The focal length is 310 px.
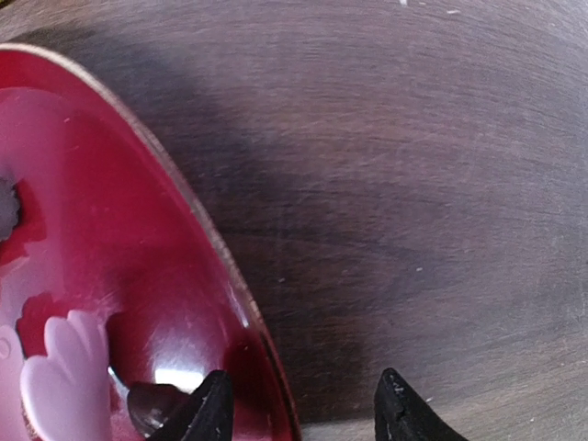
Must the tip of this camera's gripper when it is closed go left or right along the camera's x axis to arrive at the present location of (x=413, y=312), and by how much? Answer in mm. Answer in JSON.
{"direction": "right", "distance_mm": 39}

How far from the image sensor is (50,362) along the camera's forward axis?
0.067 meters

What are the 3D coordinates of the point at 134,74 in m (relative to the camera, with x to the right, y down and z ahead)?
(-0.061, -0.053, 0.097)

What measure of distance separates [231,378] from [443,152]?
107 millimetres

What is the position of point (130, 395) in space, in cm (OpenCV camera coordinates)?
(-5.9, 6.2, 8.6)

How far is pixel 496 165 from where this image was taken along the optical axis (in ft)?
0.340

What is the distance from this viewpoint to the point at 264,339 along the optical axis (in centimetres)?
9.6

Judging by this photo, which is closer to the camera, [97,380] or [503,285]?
[97,380]

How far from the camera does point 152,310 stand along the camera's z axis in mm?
90

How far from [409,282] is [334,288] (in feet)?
0.086

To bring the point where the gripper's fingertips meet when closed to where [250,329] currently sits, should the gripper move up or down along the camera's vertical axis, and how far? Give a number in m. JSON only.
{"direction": "up", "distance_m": 0.019}

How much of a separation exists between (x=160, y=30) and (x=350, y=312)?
0.126 meters

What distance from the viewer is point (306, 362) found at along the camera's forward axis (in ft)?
0.327

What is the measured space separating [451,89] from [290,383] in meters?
0.124

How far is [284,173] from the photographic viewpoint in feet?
0.326

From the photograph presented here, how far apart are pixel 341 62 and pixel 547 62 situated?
109mm

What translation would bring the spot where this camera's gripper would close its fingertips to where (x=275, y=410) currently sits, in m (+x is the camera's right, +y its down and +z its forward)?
(-0.010, 0.013, 0.003)

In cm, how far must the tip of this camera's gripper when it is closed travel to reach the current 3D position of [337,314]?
2.6

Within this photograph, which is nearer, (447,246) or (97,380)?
(97,380)

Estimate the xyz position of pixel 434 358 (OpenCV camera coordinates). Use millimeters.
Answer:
(51, 53, 102)

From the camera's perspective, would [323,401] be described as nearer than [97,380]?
No

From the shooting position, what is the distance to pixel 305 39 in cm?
10.0

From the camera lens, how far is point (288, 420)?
96 millimetres

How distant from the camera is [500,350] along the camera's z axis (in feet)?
0.341

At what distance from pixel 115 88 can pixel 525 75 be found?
173 mm
